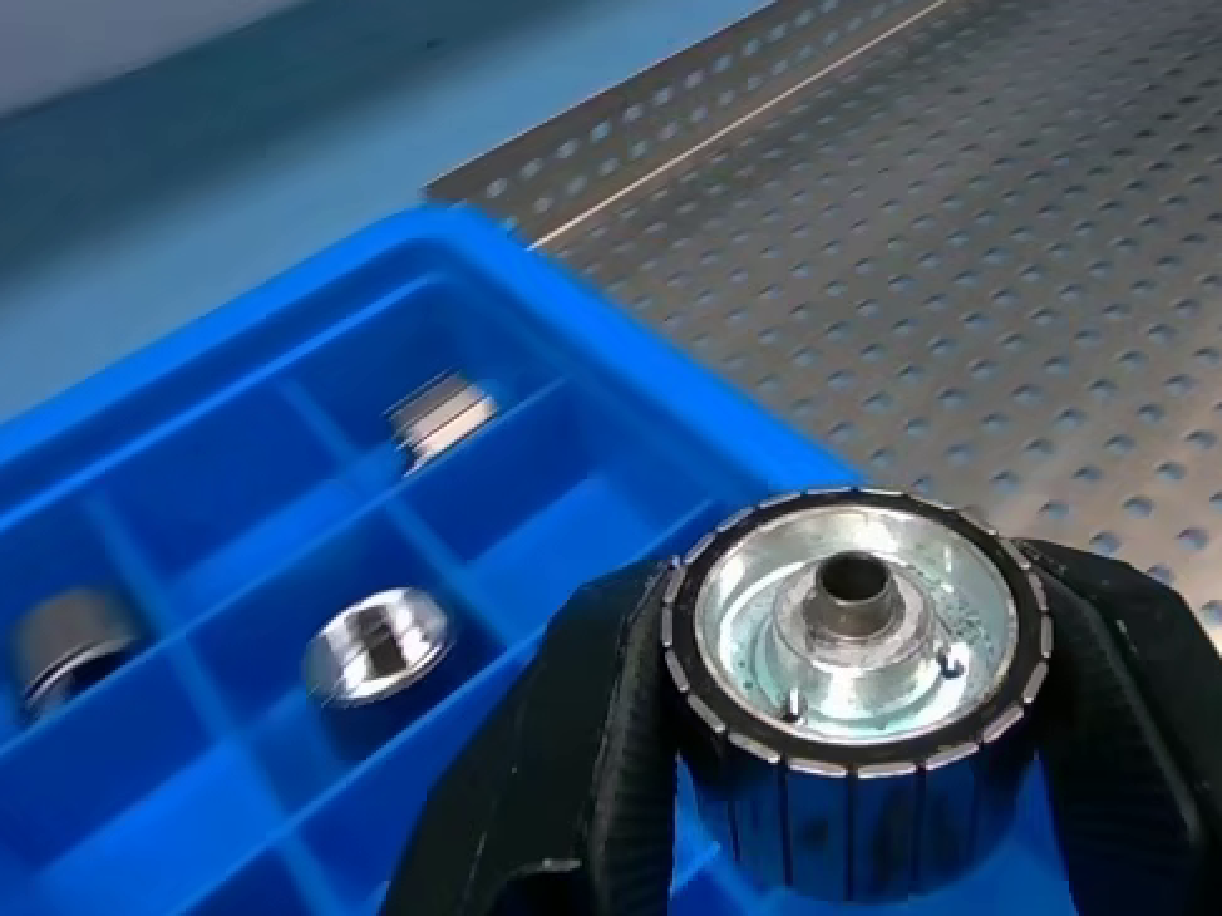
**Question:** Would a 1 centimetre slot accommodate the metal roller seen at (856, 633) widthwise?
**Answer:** no

